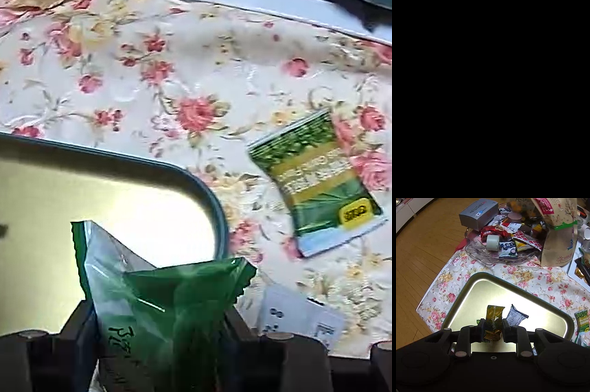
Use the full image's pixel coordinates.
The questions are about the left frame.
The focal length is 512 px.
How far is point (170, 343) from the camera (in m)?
0.123
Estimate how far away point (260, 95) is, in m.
0.296
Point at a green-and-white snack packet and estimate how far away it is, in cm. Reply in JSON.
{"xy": [189, 309], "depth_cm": 12.4}
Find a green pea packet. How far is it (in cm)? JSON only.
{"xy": [319, 185], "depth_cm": 26.4}
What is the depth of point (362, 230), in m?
0.260
